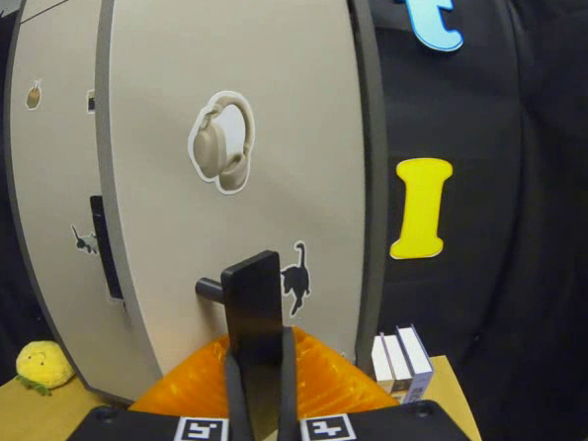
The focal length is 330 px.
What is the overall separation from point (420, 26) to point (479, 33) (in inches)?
7.32

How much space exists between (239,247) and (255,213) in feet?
0.064

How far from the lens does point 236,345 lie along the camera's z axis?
0.109 m

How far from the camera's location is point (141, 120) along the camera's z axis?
0.088 metres

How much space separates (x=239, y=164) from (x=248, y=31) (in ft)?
0.241

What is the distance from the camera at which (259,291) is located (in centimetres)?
12.0

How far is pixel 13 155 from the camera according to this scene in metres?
0.240

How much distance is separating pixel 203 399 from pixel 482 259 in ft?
2.527

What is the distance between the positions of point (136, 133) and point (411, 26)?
692 millimetres

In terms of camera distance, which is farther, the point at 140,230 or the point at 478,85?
the point at 478,85

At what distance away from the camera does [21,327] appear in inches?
22.80

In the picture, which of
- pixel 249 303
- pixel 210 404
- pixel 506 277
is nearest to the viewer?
pixel 210 404

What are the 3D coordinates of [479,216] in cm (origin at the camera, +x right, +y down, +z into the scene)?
(43.1, -0.1, 64.3)

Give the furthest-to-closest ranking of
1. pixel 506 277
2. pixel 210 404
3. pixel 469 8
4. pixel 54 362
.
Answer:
1. pixel 506 277
2. pixel 469 8
3. pixel 54 362
4. pixel 210 404

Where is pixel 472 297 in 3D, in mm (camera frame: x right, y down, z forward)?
(461, 231, 700)

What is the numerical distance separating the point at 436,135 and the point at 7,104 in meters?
0.719

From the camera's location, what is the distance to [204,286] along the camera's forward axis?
114 mm

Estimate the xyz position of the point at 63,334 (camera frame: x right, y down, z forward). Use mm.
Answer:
(-284, 176, 300)

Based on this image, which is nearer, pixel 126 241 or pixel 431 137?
pixel 126 241

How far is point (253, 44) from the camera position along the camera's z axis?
0.412ft

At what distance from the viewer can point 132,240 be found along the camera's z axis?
0.093 m

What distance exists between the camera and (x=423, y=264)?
0.646m

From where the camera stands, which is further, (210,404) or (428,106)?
(428,106)
